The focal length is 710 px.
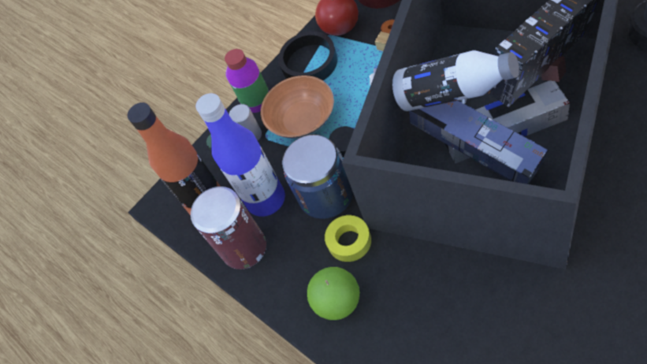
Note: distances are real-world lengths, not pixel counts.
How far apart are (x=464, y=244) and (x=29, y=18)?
215.7 cm

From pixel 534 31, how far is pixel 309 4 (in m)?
1.463

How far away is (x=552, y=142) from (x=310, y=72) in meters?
0.374

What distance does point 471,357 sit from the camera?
2.784ft

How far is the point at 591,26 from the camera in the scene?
1019 millimetres

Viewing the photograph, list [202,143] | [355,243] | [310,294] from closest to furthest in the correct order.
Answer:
[310,294] < [355,243] < [202,143]

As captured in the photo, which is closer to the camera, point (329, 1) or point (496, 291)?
point (496, 291)

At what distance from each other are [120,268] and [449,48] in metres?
1.193

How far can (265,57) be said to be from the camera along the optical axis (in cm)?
218.7

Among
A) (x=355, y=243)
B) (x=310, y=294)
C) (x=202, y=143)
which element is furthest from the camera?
(x=202, y=143)

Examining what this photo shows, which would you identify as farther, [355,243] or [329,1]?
[329,1]

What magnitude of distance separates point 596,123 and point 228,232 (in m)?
0.518

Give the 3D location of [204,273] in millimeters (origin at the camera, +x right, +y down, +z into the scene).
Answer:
(-167, 129, 993)

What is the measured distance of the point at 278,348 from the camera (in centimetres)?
169.7

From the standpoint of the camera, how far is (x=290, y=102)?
109.7 cm

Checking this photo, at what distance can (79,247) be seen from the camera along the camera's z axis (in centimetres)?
198.2

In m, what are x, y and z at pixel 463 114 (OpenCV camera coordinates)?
(0.182, -0.087, 0.922)

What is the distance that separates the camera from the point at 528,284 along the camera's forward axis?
2.880 feet

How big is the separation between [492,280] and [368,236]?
16.8cm

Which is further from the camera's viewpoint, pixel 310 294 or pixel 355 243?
pixel 355 243

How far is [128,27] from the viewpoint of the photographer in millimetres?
2399

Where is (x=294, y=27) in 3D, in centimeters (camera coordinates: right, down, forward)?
(-9.1, -48.3, 222.3)

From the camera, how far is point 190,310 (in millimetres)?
1803
